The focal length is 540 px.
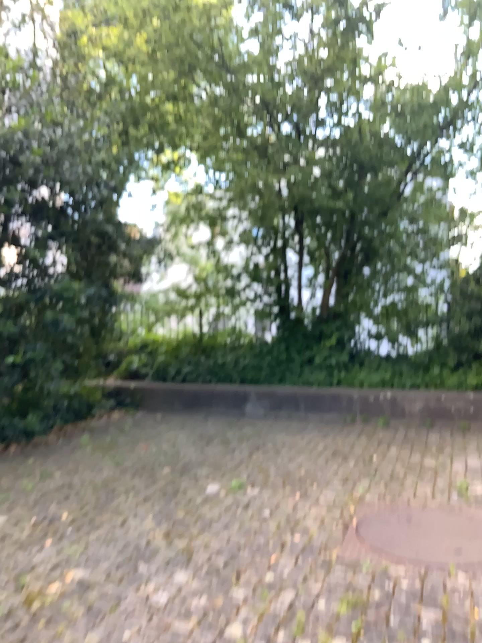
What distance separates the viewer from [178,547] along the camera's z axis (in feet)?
9.27

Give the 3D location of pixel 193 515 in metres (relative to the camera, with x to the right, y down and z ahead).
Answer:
(-0.28, 1.21, 3.26)

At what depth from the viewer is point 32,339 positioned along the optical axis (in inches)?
179

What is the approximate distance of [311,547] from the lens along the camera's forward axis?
2.83 m

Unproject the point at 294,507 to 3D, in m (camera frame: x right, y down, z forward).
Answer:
(0.34, 1.21, 3.39)

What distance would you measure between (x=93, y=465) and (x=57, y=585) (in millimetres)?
1771

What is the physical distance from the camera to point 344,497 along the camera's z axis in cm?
356

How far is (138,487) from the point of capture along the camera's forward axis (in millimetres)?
3717

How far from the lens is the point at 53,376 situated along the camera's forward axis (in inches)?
179

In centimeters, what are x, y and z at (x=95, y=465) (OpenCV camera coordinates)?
(-112, 117, 419)

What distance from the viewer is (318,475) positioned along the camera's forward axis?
13.1ft

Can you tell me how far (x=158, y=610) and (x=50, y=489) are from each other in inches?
67.5

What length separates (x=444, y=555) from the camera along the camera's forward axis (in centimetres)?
272

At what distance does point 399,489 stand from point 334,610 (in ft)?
5.33

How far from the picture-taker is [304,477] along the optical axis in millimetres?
3938
